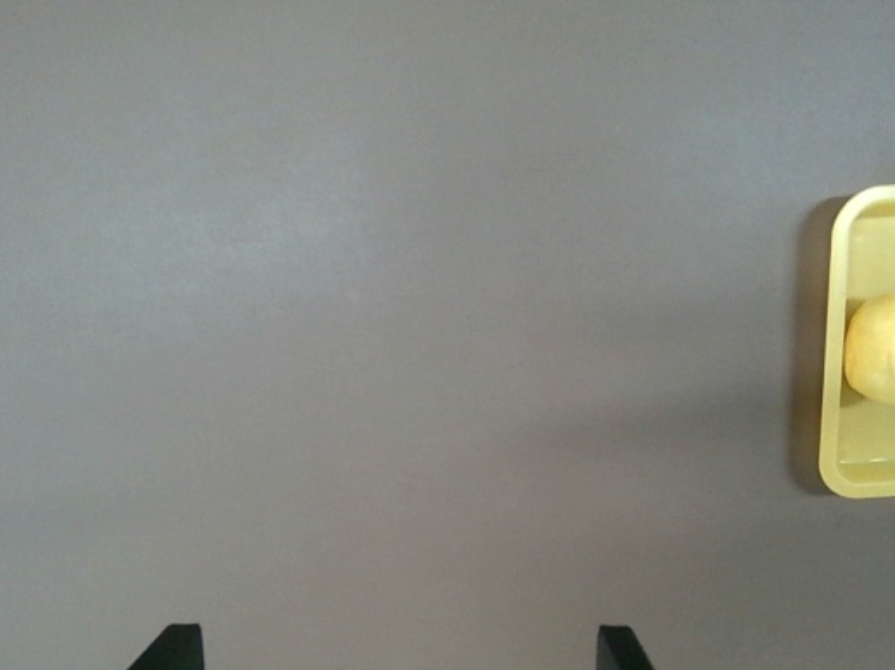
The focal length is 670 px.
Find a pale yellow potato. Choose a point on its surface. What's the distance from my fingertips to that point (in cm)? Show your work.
Where the fingertips would meet: at (401, 669), depth: about 16.4 cm
Pale yellow potato: at (888, 331), depth: about 52.9 cm
Forward = object depth - fingertip depth = 52.9 - 16.4 = 36.5 cm
Right of the fingertips: about 36.6 cm
Down from the fingertips: about -13.1 cm
Straight-line distance = sqrt(forward^2 + right^2 + down^2) = sqrt(36.5^2 + 36.6^2 + (-13.1)^2) = 53.3 cm
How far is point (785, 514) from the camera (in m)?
0.61
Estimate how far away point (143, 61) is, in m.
0.55
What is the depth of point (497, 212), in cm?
56.2
